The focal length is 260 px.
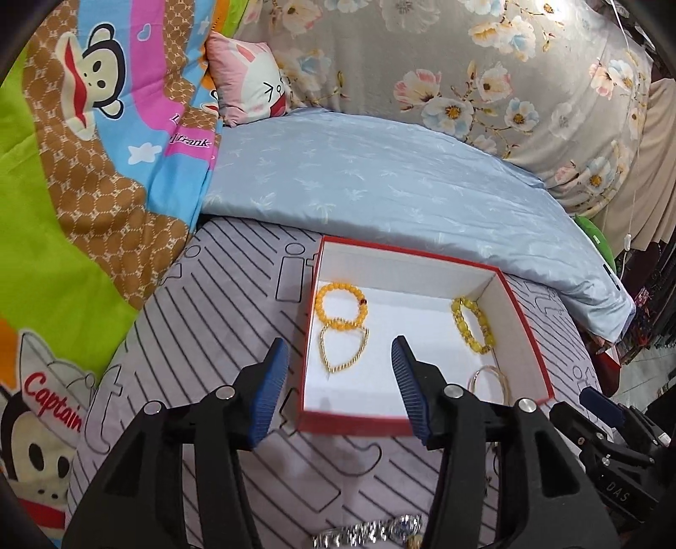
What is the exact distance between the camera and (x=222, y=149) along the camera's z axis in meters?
0.497

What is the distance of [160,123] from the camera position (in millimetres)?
339

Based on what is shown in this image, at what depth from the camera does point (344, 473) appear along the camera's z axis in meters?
0.161

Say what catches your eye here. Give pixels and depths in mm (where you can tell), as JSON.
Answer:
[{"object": "red box", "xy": [527, 335], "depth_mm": 219}, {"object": "yellow crystal bracelet", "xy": [460, 324]}, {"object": "thin bangle", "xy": [502, 380]}, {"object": "orange bead bracelet", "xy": [320, 297]}, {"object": "gold chain bracelet", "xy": [323, 348]}, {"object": "silver watch", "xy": [371, 531]}]

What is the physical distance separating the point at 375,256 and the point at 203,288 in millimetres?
200

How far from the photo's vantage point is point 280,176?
1.390 feet

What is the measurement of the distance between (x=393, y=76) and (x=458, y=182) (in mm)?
565

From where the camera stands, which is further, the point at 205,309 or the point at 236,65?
the point at 236,65

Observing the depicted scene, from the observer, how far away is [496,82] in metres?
0.675

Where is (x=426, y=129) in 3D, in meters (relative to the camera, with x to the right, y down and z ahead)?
(0.375, -0.613, 0.929)

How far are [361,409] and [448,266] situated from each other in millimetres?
188

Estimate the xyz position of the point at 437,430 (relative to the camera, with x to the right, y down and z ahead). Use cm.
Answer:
(2.9, 4.5, 6.2)

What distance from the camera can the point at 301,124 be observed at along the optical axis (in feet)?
2.424

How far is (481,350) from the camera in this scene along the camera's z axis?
0.867 feet

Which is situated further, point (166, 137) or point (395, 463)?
point (166, 137)

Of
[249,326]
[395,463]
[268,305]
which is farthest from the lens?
[268,305]

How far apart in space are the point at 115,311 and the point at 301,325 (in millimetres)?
231

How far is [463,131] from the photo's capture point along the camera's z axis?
90.7cm
